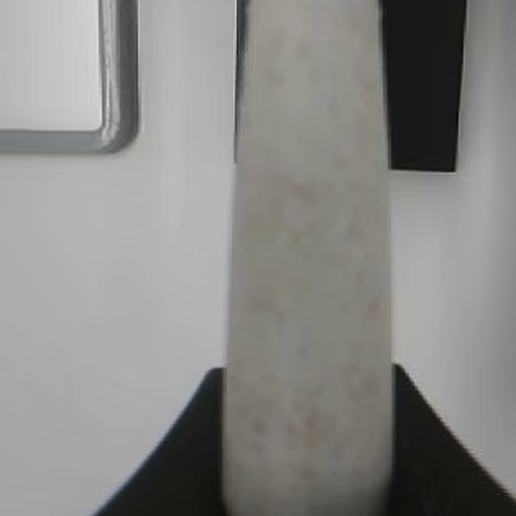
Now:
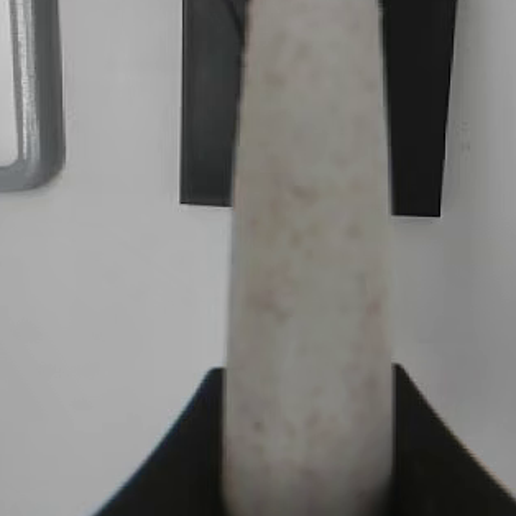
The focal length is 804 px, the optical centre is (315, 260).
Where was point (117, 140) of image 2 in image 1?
[182, 110]
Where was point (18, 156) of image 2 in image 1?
[102, 123]
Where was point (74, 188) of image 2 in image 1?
[146, 151]
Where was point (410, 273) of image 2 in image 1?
[431, 224]
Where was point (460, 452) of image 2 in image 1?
on the gripper
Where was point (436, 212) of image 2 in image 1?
[451, 168]
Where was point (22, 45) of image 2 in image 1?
[107, 31]
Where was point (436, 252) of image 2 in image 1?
[453, 205]
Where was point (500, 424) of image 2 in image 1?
[513, 361]
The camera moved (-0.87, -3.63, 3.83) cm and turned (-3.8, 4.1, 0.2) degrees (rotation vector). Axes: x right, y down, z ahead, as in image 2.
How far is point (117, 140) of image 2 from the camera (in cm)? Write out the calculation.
Match in image 1: (182, 110)
Lens distortion: small
With the camera's turn undone = (182, 110) rotated by (3.8, -4.1, -0.2) degrees = (119, 52)
Shift in y = 52 - 140 = -88 px
Pixels from centre = 52 - 260 = -208 px
Depth = (focal length · move down - pixels from centre · move ahead) / shift = (804 · (-3.63) - (-208) · 3.83) / (-88) = (-2918.52 - (-796.64)) / (-88) = -2121.88 / (-88) = 24.1 cm
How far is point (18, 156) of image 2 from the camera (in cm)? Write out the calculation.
Match in image 1: (102, 123)
Lens distortion: small
With the camera's turn undone = (102, 123) rotated by (3.8, -4.1, -0.2) degrees = (35, 65)
Shift in y = 65 - 156 = -91 px
Pixels from centre = 65 - 260 = -195 px
Depth = (focal length · move down - pixels from centre · move ahead) / shift = (804 · (-3.63) - (-195) · 3.83) / (-91) = (-2918.52 - (-746.85)) / (-91) = -2171.67 / (-91) = 23.9 cm
